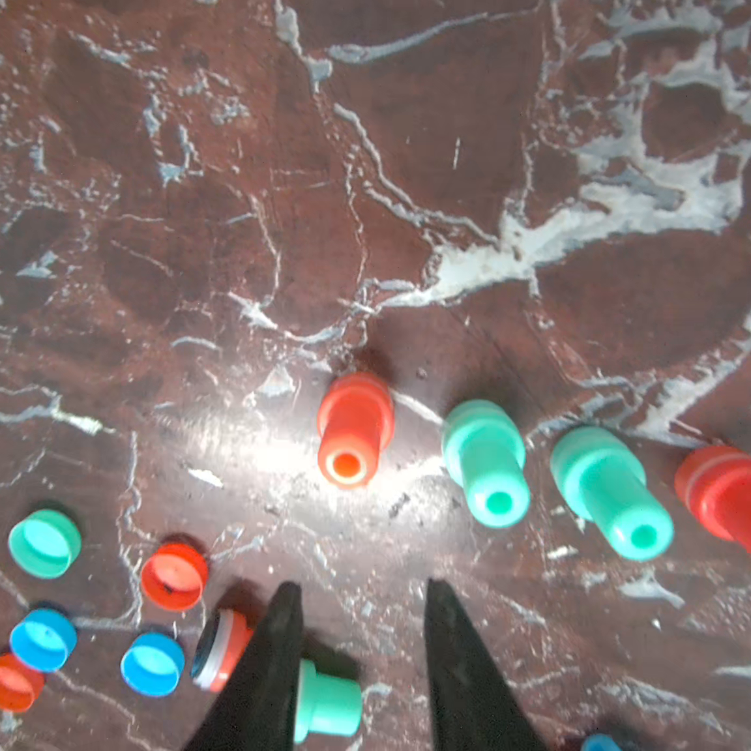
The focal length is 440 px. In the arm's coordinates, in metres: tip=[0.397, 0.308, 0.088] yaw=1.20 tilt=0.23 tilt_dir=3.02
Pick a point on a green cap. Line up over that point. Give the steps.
Green cap: at (43, 543)
Going straight down, the gripper lands at: (375, 446)
Error right in the image ~ -0.140 m
Error up in the image ~ -0.046 m
Image right, in the arm's axes = (cos(yaw), sin(yaw)) = (cos(1.20), sin(1.20)) = (0.362, 0.932)
Image up, in the arm's axes = (-sin(yaw), cos(yaw)) = (-0.932, 0.362)
Move = error right * image right + error up * image up = -0.140 * (0.362, 0.932) + (-0.046) * (-0.932, 0.362) = (-0.008, -0.147) m
New position = tip + move = (0.397, 0.308) + (-0.008, -0.147) = (0.389, 0.161) m
Length of the move = sqrt((-0.008)**2 + (-0.147)**2) = 0.147 m
Lined up before moving (within 0.02 m)? 0.147 >= 0.02, so no
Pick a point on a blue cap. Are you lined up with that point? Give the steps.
Blue cap: at (152, 665)
Going straight down, the gripper lands at: (375, 446)
Error right in the image ~ -0.102 m
Error up in the image ~ -0.107 m
Image right, in the arm's axes = (cos(yaw), sin(yaw)) = (cos(1.20), sin(1.20)) = (0.362, 0.932)
Image up, in the arm's axes = (-sin(yaw), cos(yaw)) = (-0.932, 0.362)
Move = error right * image right + error up * image up = -0.102 * (0.362, 0.932) + (-0.107) * (-0.932, 0.362) = (0.063, -0.134) m
New position = tip + move = (0.397, 0.308) + (0.063, -0.134) = (0.460, 0.174) m
Length of the move = sqrt(0.063**2 + (-0.134)**2) = 0.148 m
Lined up (within 0.02 m)? 0.148 >= 0.02, so no
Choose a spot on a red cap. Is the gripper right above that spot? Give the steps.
Red cap: at (730, 488)
Going straight down, the gripper lands at: (375, 446)
Error right in the image ~ 0.116 m
Error up in the image ~ -0.001 m
Image right, in the arm's axes = (cos(yaw), sin(yaw)) = (cos(1.20), sin(1.20)) = (0.362, 0.932)
Image up, in the arm's axes = (-sin(yaw), cos(yaw)) = (-0.932, 0.362)
Move = error right * image right + error up * image up = 0.116 * (0.362, 0.932) + (-0.001) * (-0.932, 0.362) = (0.043, 0.108) m
New position = tip + move = (0.397, 0.308) + (0.043, 0.108) = (0.440, 0.416) m
Length of the move = sqrt(0.043**2 + 0.108**2) = 0.116 m
Lined up (within 0.02 m)? 0.116 >= 0.02, so no
